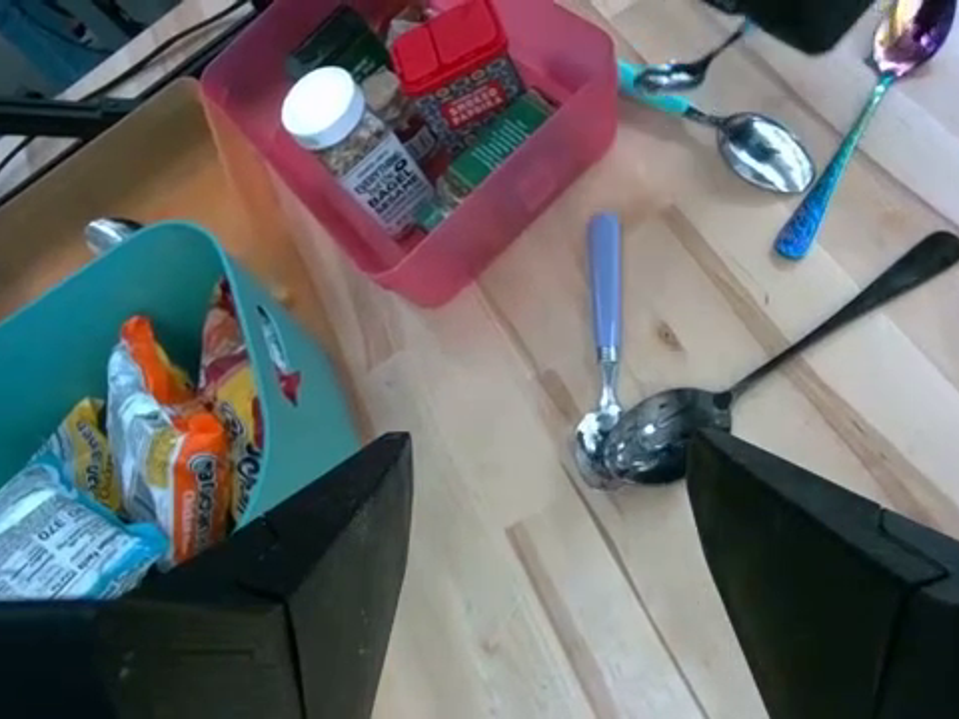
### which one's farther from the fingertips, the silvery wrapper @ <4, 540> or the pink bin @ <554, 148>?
silvery wrapper

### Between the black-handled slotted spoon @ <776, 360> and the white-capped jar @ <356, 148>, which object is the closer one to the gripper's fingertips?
black-handled slotted spoon

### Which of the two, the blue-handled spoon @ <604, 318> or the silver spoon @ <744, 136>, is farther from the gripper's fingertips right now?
silver spoon

